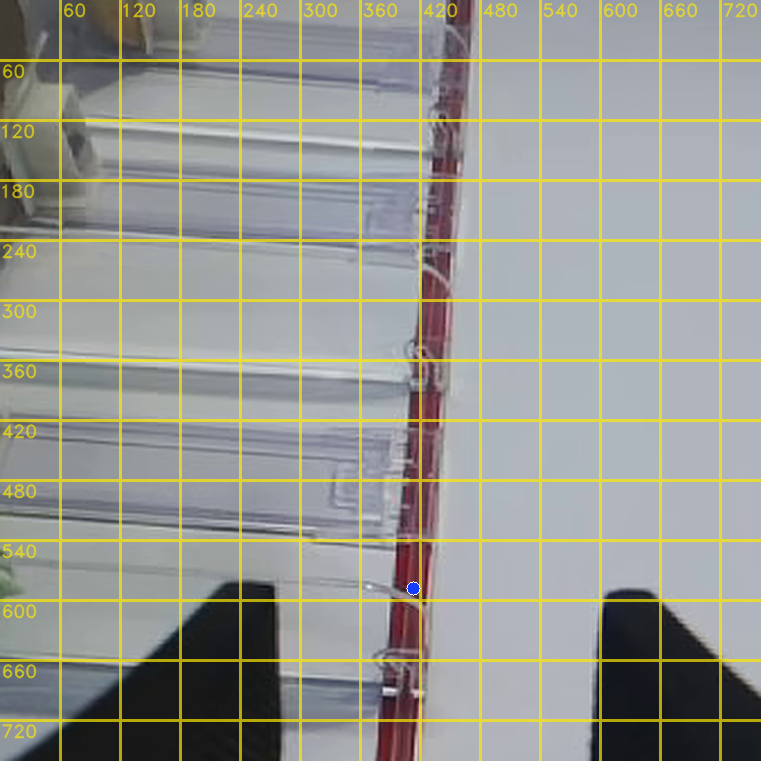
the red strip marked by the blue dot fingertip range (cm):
19.7
